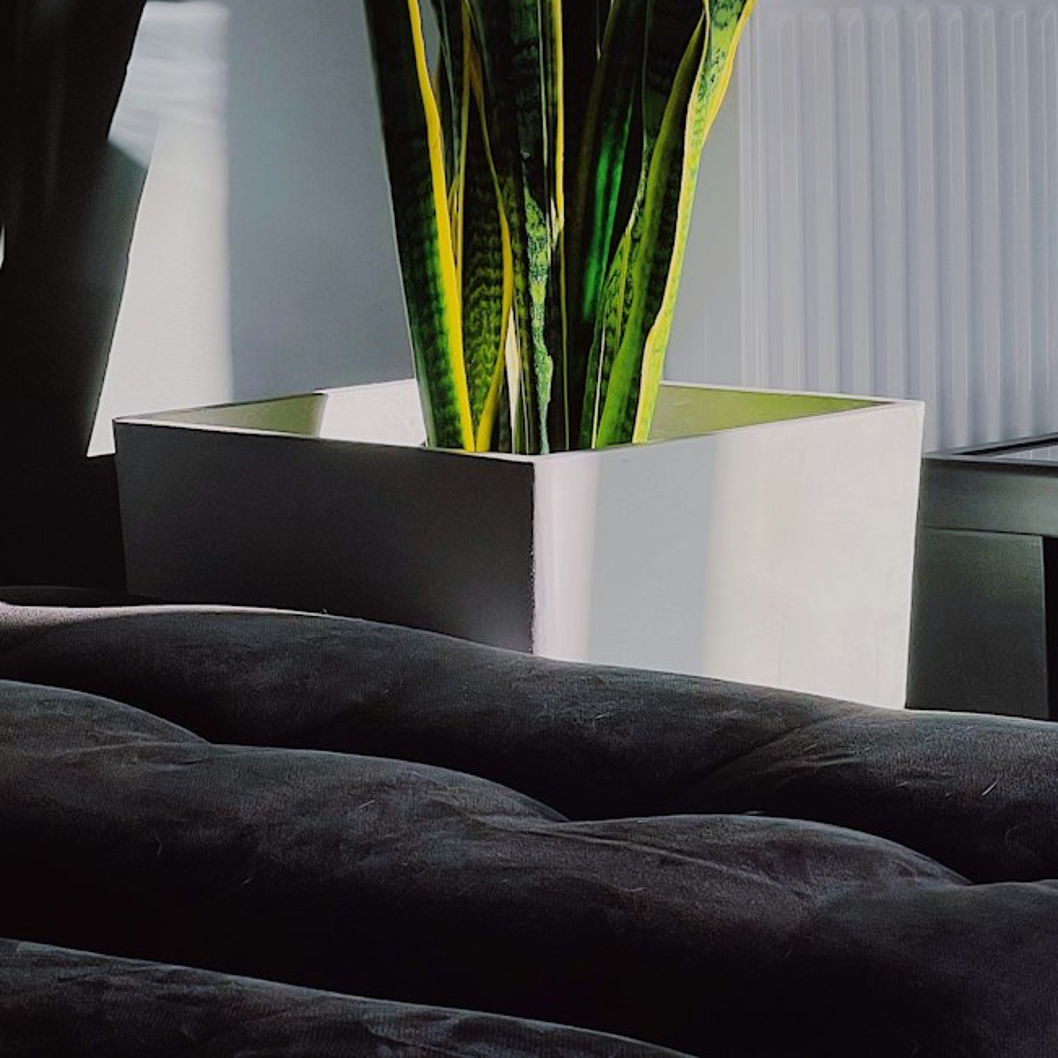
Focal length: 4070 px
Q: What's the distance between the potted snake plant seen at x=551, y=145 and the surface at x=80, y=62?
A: 1.0ft
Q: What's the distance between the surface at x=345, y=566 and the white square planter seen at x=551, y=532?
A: 0.4ft
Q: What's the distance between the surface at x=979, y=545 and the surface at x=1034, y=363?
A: 0.8ft
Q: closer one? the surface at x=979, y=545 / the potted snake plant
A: The potted snake plant
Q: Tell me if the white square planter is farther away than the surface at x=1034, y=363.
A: Nope
